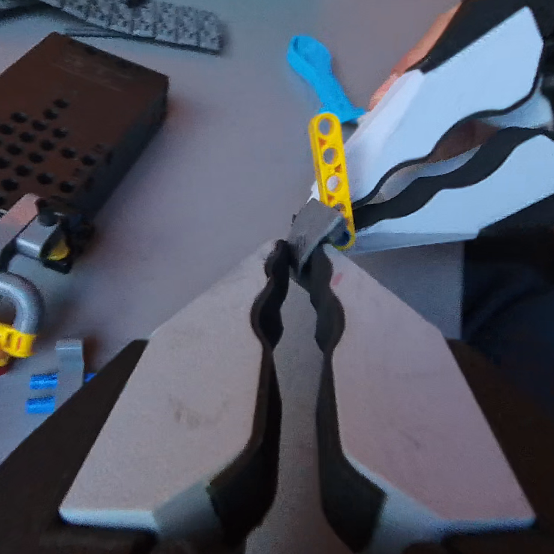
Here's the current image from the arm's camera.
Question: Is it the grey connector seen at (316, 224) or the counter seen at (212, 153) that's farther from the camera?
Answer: The counter.

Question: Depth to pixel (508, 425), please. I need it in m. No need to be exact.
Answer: 0.07 m.

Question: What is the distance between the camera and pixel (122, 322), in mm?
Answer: 185 mm.

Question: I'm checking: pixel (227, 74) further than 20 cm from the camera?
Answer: Yes.

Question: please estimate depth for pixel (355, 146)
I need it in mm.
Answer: 160 mm.

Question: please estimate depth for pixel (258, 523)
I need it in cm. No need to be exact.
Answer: 8 cm.

